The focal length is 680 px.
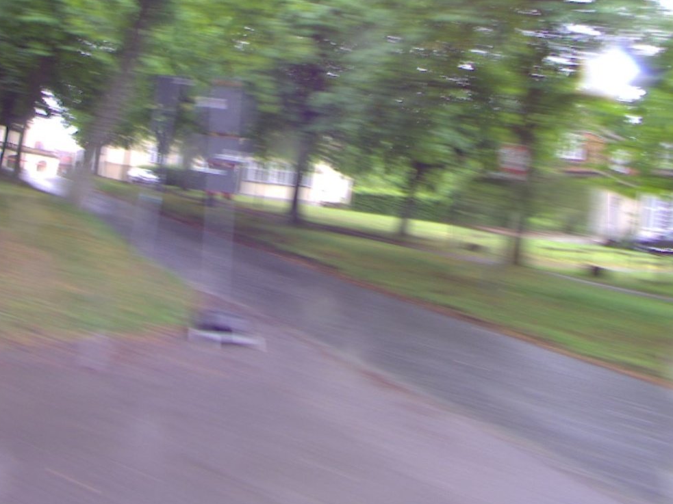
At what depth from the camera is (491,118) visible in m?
19.7

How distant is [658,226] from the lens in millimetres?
42791

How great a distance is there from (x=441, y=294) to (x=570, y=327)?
3.22 m

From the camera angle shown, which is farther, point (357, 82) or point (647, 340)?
point (357, 82)

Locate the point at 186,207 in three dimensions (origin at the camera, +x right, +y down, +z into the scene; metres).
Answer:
(-7.06, -1.98, 31.03)

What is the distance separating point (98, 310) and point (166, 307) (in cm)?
122

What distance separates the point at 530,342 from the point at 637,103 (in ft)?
25.4

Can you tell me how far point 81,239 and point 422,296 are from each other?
823cm

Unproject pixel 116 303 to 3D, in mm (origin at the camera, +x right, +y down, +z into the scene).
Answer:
(-2658, 605, 7898)

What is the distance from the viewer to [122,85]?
10513 millimetres

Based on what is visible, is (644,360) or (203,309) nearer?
(203,309)

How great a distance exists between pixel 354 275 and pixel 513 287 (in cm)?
420

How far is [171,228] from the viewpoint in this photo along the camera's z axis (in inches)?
939

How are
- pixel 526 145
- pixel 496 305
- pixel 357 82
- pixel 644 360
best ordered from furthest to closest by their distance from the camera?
pixel 357 82, pixel 526 145, pixel 496 305, pixel 644 360

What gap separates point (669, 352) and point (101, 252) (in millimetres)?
8474

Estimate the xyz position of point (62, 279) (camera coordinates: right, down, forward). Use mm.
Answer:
(-3262, 328, 7696)

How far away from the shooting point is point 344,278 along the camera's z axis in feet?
56.8

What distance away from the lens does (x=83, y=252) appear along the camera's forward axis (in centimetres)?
856

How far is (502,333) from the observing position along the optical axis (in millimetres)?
12214

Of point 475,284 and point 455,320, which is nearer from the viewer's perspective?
point 455,320

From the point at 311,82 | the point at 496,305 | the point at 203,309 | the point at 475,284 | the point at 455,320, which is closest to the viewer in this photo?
the point at 203,309

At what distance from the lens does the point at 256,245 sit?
22289 millimetres

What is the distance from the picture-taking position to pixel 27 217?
894 cm
